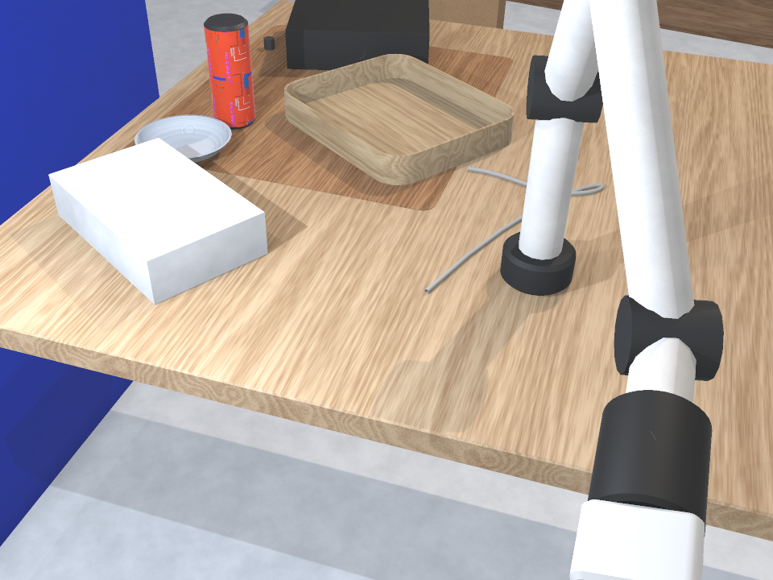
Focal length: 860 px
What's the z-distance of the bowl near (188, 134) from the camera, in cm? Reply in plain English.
Somewhere near 107.5 cm.
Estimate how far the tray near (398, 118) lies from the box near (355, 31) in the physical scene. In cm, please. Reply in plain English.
About 17.7 cm apart.
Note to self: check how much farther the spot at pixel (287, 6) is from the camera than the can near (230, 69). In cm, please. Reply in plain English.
About 42.0 cm further away.
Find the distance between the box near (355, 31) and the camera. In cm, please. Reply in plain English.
The camera is 121.8 cm from the box near (355, 31).
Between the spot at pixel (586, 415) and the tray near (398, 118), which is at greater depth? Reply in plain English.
The tray near (398, 118) is further.
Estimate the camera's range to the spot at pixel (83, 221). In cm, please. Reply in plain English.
Somewhere near 87.5 cm.
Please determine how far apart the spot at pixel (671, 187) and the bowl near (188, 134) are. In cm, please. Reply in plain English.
They're about 68.6 cm apart.
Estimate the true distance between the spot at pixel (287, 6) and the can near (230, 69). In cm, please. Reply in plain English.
About 47.2 cm, straight-line.
